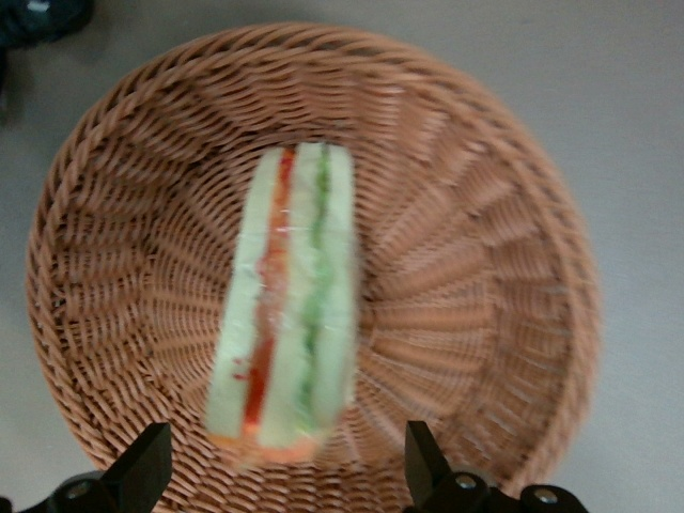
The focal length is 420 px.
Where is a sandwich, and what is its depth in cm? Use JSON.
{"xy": [286, 330], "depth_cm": 17.5}
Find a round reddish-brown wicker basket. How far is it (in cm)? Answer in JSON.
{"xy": [501, 266], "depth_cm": 21.6}
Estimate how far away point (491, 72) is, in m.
0.22
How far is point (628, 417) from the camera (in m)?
0.25
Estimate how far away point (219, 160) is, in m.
0.23
